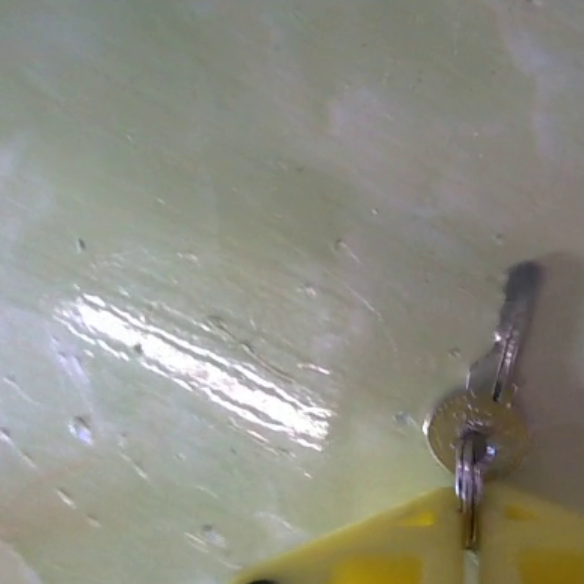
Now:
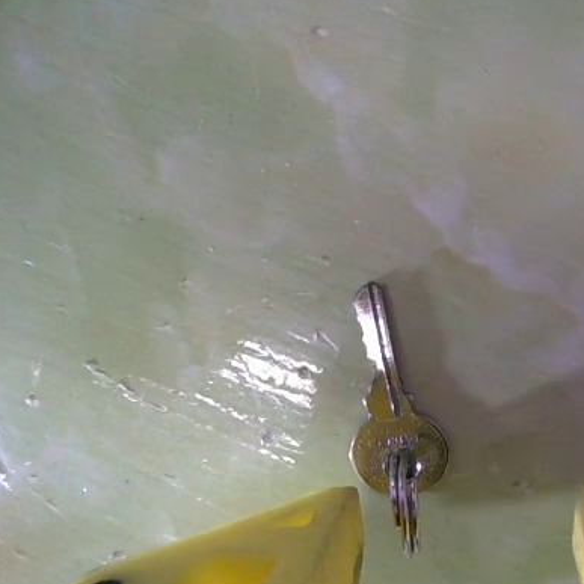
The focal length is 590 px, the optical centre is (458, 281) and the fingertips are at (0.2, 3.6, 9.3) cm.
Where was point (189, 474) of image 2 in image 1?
[304, 449]
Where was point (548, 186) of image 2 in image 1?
out of view
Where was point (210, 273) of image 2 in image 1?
[368, 238]
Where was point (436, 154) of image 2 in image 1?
out of view
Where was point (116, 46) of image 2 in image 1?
out of view
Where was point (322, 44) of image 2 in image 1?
[534, 14]
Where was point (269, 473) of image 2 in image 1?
[391, 456]
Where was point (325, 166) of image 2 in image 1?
[515, 141]
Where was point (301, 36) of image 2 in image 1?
[513, 3]
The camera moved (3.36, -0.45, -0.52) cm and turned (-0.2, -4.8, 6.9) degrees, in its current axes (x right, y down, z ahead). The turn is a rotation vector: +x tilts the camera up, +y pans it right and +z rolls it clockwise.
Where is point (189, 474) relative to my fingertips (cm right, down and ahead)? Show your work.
Match in image 1: (304, 449)
Lens distortion: small
Without the rotation = (304, 449) rotated by (0.2, 4.8, -6.9) degrees = (376, 458)
Shift in x = 376 − 189 = 187 px
Pixels from centre = 376 − 458 = -82 px
Depth = (focal length × move right − pixels from centre × move ahead) ÷ shift = (590 × 3.36 − (-82) × (-0.52)) ÷ 187 = (1982.4 − 42.64) ÷ 187 = 1939.76 ÷ 187 = 10.4 cm
Right of the camera = (x − centre x) × depth ÷ focal length = (189 − 458) × 10.4 ÷ 590 = -4.7 cm
Down from the camera = (y − centre y) × depth ÷ focal length = (474 − 281) × 10.4 ÷ 590 = 3.4 cm
From the fingertips = (right, down, depth) − fingertips = (-4.7, 3.4, 10.4) − (0.2, 3.6, 9.3) = (-4.9, -0.2, 1.1) cm
Would the fingertips close on that exact spot? maybe
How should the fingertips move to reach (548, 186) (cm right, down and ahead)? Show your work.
Match in image 1: out of view, so can't triangulate
Depth by eye ≈ 8.7 cm
Right of the camera = (x − centre x) × depth ÷ focal length = (548 − 458) × 8.7 ÷ 590 = 1.3 cm
Down from the camera = (y − centre y) × depth ÷ focal length = (186 − 281) × 8.7 ÷ 590 = -1.4 cm
From the fingertips = (right, down, depth) − fingertips = (1.3, -1.4, 8.7) − (0.2, 3.6, 9.3) = (1.1, -5.0, -0.6) cm
Would the fingertips close on that exact spot? no
